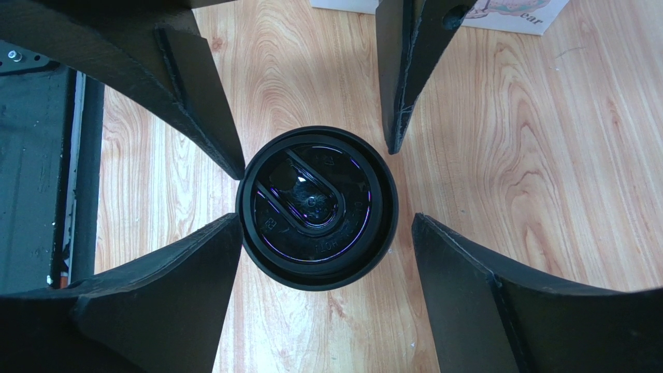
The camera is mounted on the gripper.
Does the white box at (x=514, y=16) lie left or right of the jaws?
right
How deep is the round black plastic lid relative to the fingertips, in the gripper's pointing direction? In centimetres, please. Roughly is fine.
2
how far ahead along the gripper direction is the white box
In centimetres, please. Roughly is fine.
20
